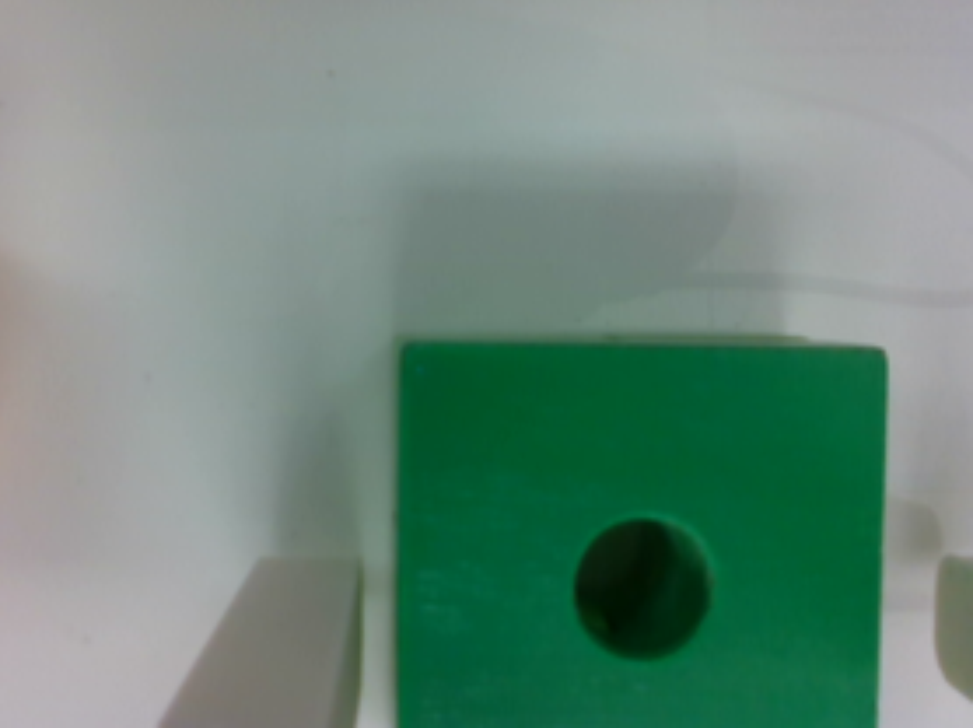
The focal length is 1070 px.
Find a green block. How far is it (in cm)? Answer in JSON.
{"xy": [642, 544], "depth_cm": 13.1}
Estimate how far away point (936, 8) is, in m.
0.14
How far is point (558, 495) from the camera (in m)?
0.11
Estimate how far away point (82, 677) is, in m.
0.14
